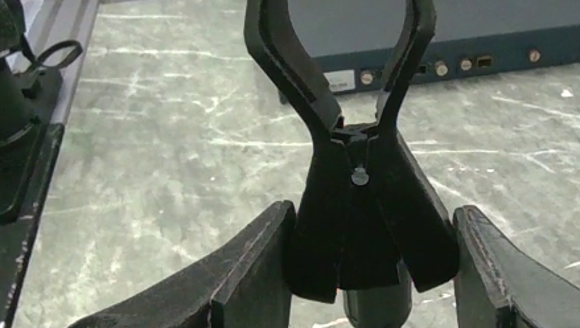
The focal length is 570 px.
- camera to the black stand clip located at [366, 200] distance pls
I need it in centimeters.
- 12.3 centimeters
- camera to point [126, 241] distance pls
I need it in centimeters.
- 41.2 centimeters
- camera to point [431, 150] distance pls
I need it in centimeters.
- 44.6 centimeters
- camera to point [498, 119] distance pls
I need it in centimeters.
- 46.6 centimeters
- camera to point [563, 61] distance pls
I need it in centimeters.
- 51.6 centimeters
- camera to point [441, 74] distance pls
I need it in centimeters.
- 50.7 centimeters
